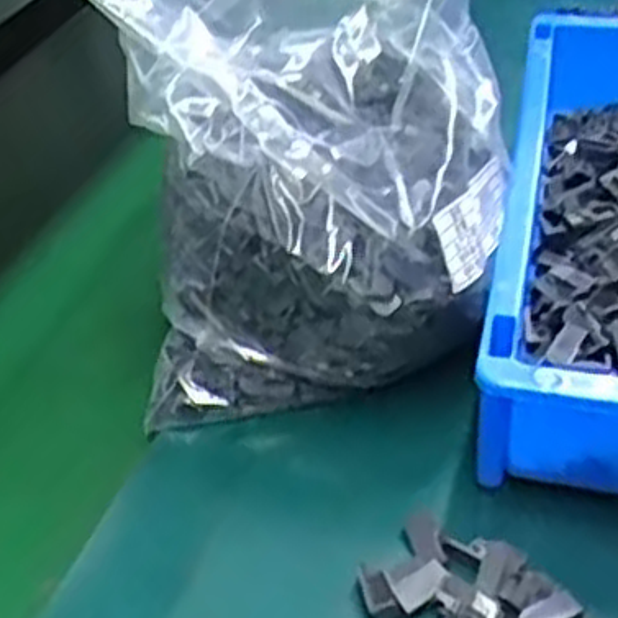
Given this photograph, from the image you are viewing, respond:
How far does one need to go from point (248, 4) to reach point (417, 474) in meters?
0.222

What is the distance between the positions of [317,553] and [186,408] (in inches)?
3.33

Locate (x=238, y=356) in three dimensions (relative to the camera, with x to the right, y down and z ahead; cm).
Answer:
(-3.0, 2.0, 44.4)

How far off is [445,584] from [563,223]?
0.197 m

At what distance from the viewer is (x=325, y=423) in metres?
0.453

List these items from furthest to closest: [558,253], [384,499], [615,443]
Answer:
[558,253] → [384,499] → [615,443]

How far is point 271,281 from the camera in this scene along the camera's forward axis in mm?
408

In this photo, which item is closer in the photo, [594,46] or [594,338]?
[594,338]

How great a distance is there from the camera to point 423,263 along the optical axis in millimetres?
397

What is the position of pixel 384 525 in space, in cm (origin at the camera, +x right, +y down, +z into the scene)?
(2.8, 8.1, 41.1)

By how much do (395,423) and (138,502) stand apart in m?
0.112

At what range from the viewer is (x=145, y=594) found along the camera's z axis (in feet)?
1.271

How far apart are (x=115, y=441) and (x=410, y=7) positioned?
23.3 cm

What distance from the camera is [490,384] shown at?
1.217ft

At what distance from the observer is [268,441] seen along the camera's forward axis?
449 millimetres

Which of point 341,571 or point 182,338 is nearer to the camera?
point 341,571

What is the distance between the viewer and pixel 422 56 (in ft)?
1.481

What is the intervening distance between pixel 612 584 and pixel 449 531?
0.188 feet

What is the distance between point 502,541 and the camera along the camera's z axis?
1.291 ft

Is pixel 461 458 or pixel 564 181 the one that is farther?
pixel 564 181

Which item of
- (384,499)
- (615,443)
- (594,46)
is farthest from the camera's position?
(594,46)

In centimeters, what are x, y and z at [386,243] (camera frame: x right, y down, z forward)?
(2.8, -2.4, 39.4)

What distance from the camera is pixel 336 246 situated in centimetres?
39.4
